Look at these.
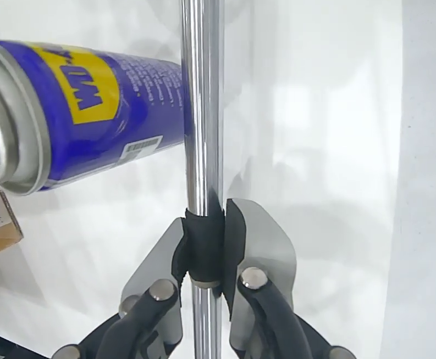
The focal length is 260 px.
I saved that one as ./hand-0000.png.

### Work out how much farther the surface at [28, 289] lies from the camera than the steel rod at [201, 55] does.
Roughly 23.4 centimeters.

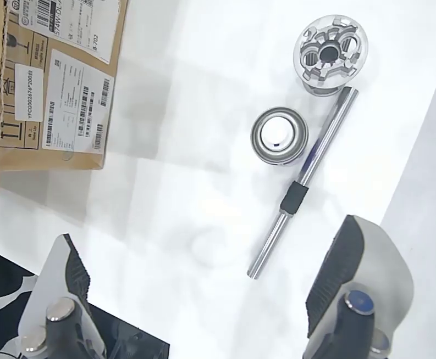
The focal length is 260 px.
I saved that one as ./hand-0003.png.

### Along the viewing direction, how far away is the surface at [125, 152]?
I'd say 37.6 centimeters.

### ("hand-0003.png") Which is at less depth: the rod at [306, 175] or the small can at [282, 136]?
The small can is closer to the camera.

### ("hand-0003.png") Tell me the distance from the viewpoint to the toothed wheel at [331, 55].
About 23.1 centimeters from the camera.

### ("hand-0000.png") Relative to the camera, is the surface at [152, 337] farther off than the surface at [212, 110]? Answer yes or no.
no

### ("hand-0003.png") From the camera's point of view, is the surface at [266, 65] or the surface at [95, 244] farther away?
That would be the surface at [95, 244].

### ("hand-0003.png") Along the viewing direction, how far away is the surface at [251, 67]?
31.0 centimeters, roughly.

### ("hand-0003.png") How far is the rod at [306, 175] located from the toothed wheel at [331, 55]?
Looks like 11.4 centimeters.

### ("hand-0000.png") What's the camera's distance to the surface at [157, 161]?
It's roughly 17.6 centimeters from the lens.

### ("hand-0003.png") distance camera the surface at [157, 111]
The camera is 35.4 centimeters from the surface at [157, 111].

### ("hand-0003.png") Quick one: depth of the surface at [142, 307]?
Somewhere near 38.7 centimeters.

